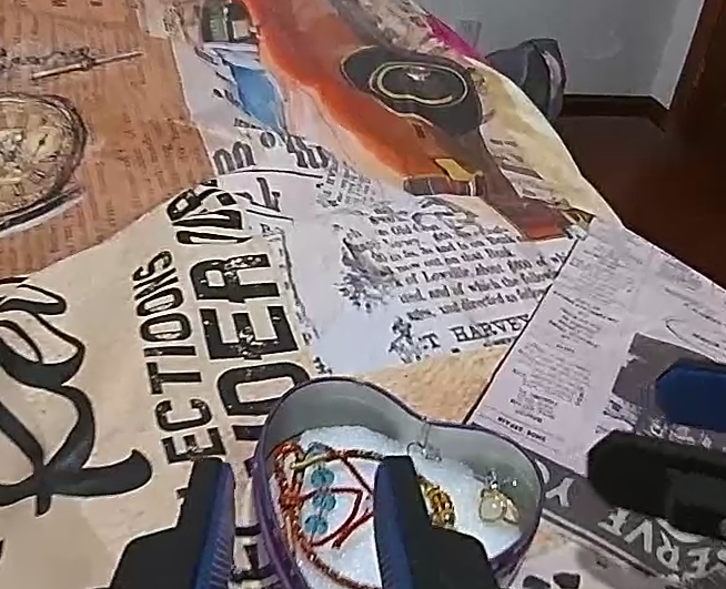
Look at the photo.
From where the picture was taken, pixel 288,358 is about 30 centimetres away.
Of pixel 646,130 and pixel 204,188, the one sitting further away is pixel 646,130.
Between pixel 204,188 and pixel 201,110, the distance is 13 centimetres.
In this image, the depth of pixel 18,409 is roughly 27 centimetres.
